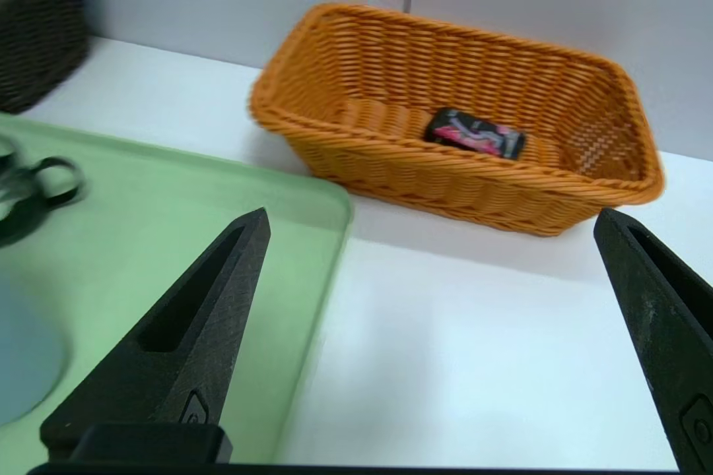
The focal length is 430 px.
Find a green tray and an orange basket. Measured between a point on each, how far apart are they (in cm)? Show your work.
Green tray: pixel (115, 245), depth ≈ 30.4 cm
Orange basket: pixel (371, 66), depth ≈ 42.4 cm
Difference in the image plane ≈ 24.9 cm
Depth difference = 42.4 − 30.4 = 12.0 cm
Straight-line distance = √(difference in the image plane² + depth difference²) = √(24.9² + 12.0²) = 27.6 cm
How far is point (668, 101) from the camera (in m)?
0.424
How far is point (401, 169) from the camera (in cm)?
30.9
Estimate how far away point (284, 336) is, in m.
0.276
